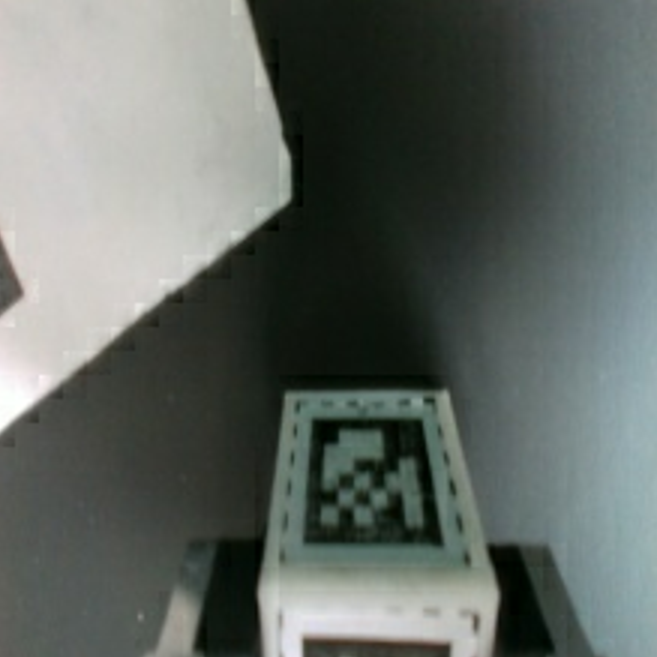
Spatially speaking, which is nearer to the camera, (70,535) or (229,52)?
(229,52)

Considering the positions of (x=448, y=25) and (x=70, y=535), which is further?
(x=70, y=535)

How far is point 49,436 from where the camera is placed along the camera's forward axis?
0.09 m

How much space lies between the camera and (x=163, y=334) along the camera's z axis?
0.292ft

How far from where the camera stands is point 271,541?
0.210 ft

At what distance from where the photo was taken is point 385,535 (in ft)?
0.21

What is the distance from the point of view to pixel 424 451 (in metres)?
0.07

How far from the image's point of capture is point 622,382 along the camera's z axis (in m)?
0.09

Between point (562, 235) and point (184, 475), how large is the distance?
7.5 cm

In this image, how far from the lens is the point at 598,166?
80mm

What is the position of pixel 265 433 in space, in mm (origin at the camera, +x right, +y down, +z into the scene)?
(-12, 12, 93)

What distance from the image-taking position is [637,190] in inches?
3.18

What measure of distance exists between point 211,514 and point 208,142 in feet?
0.14

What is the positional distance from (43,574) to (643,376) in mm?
122

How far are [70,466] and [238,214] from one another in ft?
0.15

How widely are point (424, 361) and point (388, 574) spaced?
0.03 m

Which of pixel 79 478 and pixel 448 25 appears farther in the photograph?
pixel 79 478

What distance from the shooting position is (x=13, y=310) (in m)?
0.09

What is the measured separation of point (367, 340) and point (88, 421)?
5.5 cm

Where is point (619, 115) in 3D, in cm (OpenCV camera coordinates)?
(4.8, -2.0, 7.8)

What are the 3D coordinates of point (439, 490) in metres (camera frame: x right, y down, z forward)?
(0.016, 0.013, 0.069)
